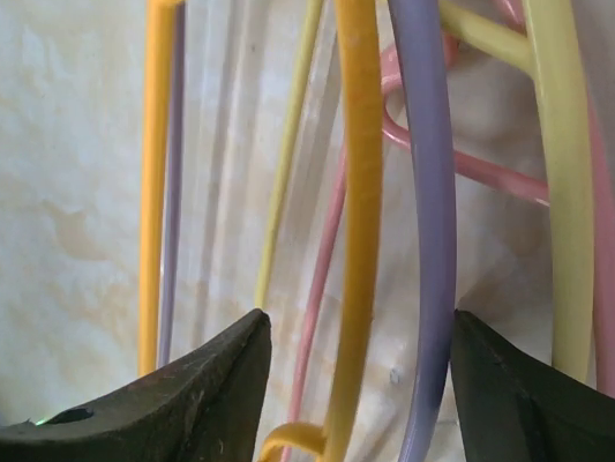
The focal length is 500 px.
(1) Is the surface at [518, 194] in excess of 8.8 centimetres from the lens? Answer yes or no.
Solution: yes
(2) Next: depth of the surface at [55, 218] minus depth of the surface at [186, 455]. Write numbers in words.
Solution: seventeen centimetres
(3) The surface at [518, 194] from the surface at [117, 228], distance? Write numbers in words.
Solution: seventeen centimetres
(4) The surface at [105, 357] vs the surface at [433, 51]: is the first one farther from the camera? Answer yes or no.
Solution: yes
